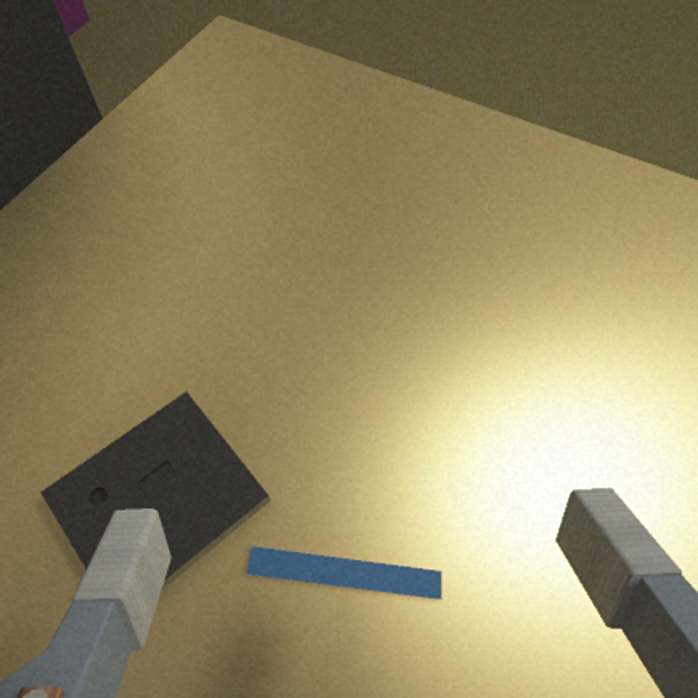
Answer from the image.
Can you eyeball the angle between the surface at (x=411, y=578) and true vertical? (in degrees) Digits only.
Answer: 90
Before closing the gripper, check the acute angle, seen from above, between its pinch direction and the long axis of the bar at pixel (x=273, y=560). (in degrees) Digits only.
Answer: 9
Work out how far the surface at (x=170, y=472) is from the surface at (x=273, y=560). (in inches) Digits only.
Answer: 3
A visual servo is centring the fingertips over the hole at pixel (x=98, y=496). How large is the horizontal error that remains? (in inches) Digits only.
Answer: 5
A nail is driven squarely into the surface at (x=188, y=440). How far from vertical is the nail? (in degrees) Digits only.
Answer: 0
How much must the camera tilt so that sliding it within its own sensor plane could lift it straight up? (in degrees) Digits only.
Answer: 60
